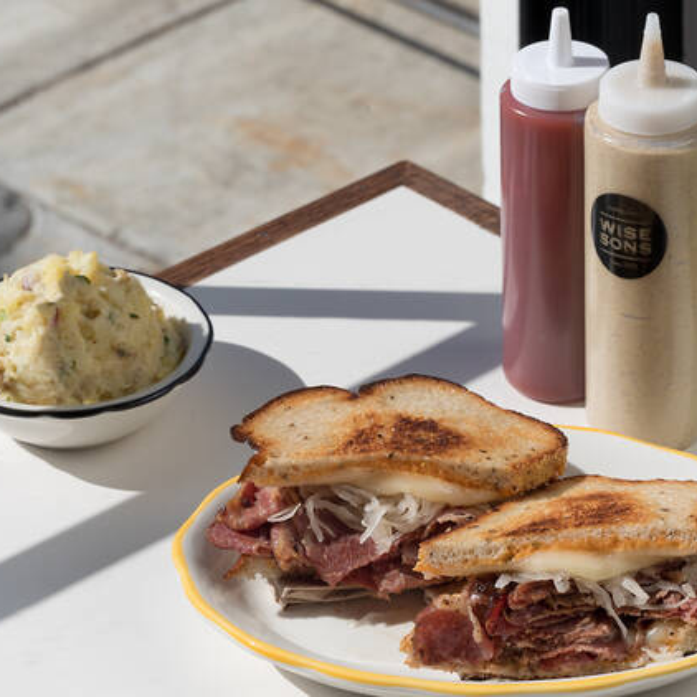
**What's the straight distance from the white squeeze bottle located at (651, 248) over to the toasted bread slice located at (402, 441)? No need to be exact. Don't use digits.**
one hundred thirty-nine millimetres

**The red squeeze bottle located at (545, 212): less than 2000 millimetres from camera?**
yes

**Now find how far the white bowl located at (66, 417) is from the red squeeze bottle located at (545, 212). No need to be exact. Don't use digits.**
two hundred thirty-seven millimetres

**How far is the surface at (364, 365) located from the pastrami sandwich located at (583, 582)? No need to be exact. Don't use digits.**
two hundred sixty-nine millimetres

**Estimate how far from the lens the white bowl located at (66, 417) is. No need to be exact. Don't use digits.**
one thousand one hundred seventy-one millimetres

